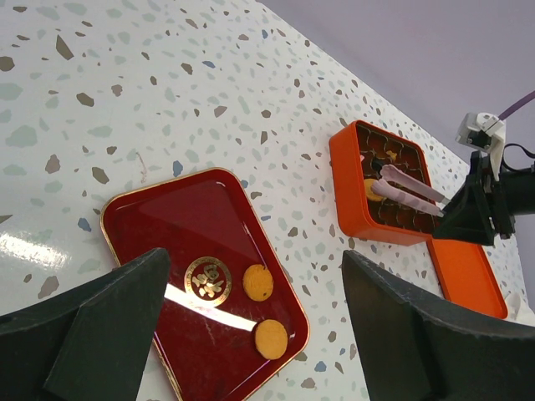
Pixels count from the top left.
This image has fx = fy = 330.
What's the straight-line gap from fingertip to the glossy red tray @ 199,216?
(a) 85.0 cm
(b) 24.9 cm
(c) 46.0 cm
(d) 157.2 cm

(b) 24.9 cm

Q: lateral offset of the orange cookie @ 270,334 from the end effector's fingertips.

0.6 cm right

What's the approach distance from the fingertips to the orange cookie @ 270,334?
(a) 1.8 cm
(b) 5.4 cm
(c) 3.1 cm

(b) 5.4 cm

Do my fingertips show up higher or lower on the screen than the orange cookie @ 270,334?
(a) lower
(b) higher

(b) higher

